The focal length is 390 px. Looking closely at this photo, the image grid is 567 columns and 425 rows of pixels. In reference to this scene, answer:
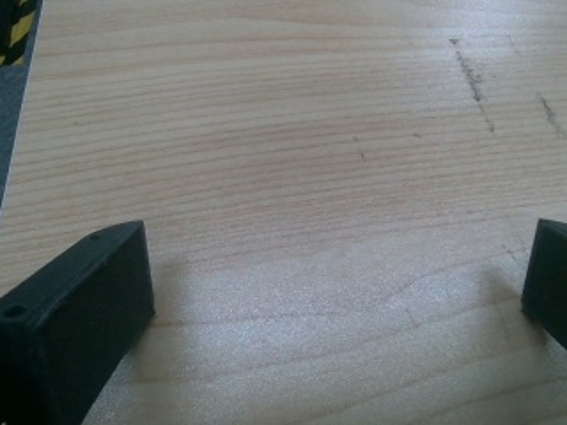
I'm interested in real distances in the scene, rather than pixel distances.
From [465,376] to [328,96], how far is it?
0.297 ft

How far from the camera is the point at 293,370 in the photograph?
90 mm

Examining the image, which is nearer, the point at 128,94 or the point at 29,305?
the point at 29,305

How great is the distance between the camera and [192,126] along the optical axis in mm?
124

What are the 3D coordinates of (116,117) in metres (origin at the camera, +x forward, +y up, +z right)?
(0.126, 0.031, -0.054)

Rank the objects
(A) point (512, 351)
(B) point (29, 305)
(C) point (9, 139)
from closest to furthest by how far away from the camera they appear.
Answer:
1. (B) point (29, 305)
2. (A) point (512, 351)
3. (C) point (9, 139)

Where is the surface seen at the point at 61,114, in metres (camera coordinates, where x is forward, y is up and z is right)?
(0.128, 0.032, -0.073)

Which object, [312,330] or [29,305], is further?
[312,330]

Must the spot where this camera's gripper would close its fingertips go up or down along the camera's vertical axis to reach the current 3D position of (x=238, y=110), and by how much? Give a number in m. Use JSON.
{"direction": "up", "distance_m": 0.041}

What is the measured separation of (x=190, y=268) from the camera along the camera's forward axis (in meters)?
0.102

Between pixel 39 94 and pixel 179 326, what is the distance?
0.096 m

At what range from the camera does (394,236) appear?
0.104 meters

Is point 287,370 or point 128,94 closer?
point 287,370

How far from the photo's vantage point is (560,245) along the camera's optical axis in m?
0.073

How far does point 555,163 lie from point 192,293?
0.112 m

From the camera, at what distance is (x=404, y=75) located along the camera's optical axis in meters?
0.130

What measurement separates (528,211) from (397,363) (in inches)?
2.28

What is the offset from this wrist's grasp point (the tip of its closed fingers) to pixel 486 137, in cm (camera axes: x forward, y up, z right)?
(0.4, 3.1, 5.0)

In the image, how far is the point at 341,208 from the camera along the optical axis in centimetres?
10.9

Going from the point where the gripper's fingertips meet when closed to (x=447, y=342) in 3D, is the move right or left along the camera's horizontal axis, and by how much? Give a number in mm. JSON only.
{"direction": "right", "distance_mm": 26}

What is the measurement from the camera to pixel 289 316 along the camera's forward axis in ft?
0.313

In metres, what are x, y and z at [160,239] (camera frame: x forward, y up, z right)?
(0.106, -0.008, -0.034)

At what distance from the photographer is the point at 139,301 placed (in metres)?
0.080

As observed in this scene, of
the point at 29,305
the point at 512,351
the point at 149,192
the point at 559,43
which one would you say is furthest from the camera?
the point at 559,43

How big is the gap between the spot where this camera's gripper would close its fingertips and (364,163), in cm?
2.4

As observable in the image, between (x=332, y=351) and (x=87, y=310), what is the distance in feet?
0.178

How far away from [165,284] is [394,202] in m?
0.066
